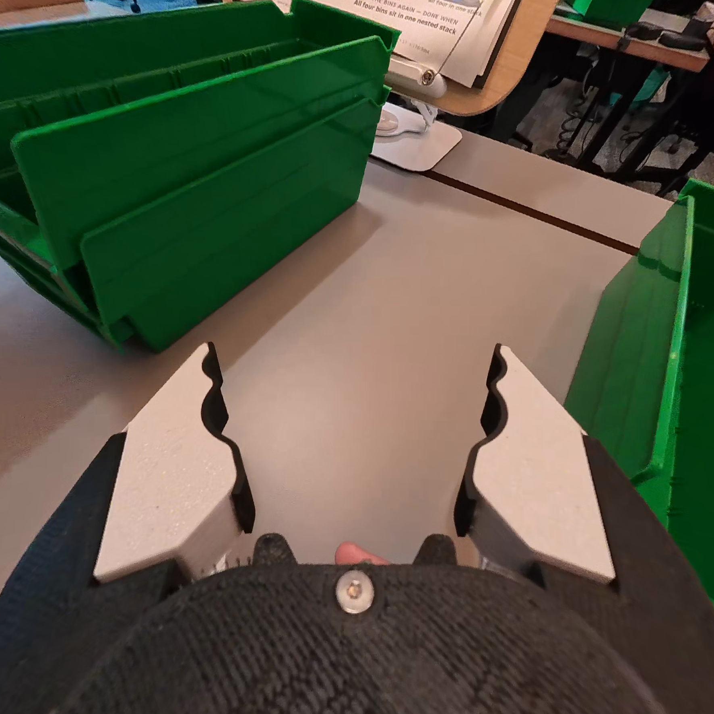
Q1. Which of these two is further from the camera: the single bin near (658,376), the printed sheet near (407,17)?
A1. The printed sheet.

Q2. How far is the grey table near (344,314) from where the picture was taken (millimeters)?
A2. 273 mm.

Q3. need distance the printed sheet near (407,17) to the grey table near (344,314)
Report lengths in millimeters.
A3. 283 mm.

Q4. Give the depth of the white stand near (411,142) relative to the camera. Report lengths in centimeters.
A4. 46.0 cm.

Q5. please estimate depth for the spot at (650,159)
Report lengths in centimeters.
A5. 234.9 cm.

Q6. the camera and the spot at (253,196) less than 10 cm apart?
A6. No.

